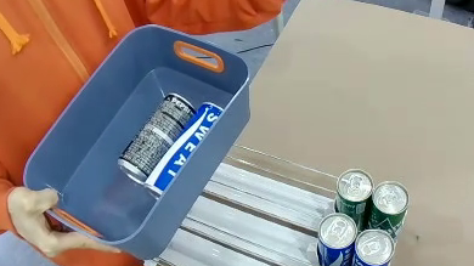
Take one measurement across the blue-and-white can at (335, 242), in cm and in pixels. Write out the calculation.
Physical size ≈ 4.6 cm
Edge pixels: (318, 240), (353, 246)
Apparent size = √((353 - 318)² + (246 - 240)²) = 36 px
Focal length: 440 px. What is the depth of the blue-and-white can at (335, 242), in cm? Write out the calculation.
Distance from the camera = focal length × physical size / apparent size = 440 × 4.6 / 36 = 56.2 cm
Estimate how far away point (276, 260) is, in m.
0.695
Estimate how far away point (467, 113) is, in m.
0.834
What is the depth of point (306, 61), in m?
0.936
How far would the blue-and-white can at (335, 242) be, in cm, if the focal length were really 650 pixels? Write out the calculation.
Distance from the camera = focal length × physical size / apparent size = 650 × 4.6 / 36 = 83.1 cm
